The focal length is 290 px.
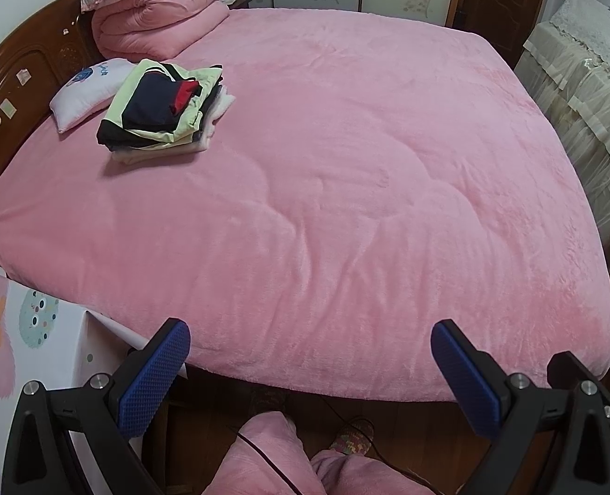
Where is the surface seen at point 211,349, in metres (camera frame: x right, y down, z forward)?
(-0.180, 0.195, 0.507)

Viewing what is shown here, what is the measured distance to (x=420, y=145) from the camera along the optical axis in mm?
702

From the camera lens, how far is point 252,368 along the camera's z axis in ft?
1.62

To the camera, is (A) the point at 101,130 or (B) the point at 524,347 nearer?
(B) the point at 524,347

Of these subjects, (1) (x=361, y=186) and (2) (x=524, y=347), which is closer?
(2) (x=524, y=347)

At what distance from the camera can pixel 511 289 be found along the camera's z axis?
1.554 ft

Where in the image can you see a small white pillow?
[81,93]

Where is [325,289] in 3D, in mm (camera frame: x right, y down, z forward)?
(38, 78, 525)

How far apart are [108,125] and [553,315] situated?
1.18 m

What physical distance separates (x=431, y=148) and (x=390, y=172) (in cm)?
16.7

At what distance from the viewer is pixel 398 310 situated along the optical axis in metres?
0.49

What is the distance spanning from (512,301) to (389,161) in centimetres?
44.0

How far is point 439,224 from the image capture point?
567 millimetres

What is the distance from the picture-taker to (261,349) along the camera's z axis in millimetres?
494

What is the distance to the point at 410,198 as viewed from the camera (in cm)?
61.7

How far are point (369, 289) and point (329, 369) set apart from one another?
6.39 inches

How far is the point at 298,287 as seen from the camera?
53.5 cm
